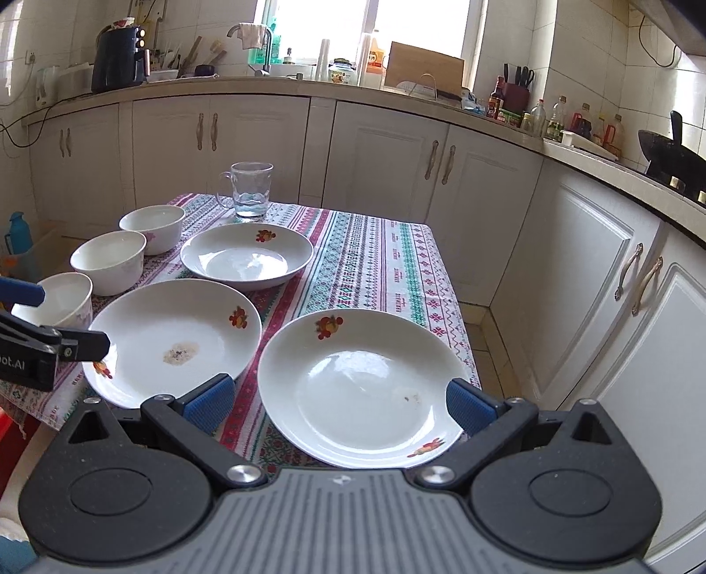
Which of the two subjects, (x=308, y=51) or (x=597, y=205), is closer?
(x=597, y=205)

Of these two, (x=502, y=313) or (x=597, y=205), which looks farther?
(x=502, y=313)

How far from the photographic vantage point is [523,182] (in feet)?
3.285

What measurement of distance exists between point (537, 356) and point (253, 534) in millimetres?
1057

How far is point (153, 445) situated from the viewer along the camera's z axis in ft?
0.255

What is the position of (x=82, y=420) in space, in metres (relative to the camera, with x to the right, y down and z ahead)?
(-0.069, 0.031, 0.063)

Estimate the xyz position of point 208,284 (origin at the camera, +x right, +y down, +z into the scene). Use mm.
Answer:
(-149, -21, 346)

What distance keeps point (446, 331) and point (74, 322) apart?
1.354ft

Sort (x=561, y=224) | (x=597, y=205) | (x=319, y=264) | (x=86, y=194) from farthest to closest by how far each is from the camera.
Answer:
(x=86, y=194), (x=561, y=224), (x=597, y=205), (x=319, y=264)

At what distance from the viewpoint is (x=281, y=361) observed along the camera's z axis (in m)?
0.284

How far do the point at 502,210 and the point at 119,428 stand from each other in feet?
4.129

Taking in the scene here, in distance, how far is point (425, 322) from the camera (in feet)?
1.289

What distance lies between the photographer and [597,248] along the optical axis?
645 millimetres

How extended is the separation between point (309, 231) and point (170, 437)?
1.737ft

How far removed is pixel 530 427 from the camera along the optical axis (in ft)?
0.248

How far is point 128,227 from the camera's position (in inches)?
16.87

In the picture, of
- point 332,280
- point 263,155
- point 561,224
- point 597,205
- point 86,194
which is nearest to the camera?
point 332,280

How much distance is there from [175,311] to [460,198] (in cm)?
103.5

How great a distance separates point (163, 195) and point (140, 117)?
355mm

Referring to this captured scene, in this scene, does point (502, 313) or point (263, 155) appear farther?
point (502, 313)

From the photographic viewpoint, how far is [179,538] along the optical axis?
0.119 ft

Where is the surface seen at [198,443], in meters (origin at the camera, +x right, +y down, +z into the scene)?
(-0.033, 0.032, 0.065)

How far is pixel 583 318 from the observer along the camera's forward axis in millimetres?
677
